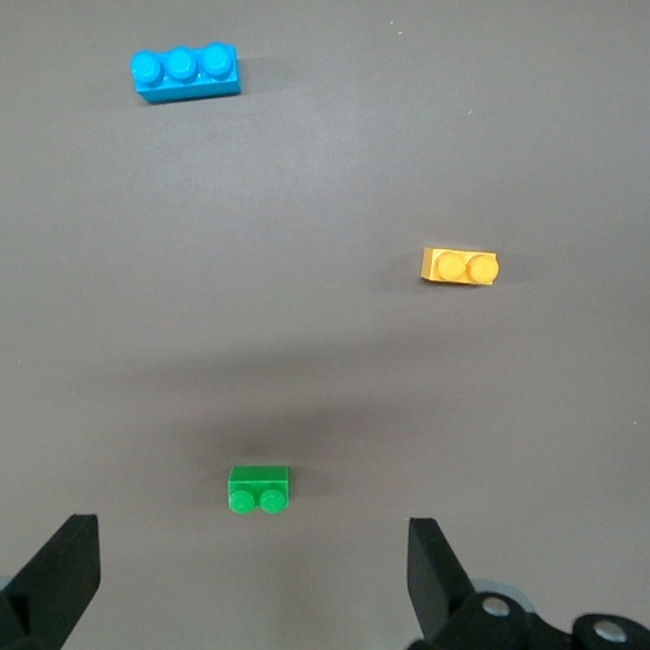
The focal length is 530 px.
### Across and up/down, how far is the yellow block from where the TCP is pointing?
Slide 7.1 in right and 3.7 in up.

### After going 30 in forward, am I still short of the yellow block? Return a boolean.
false

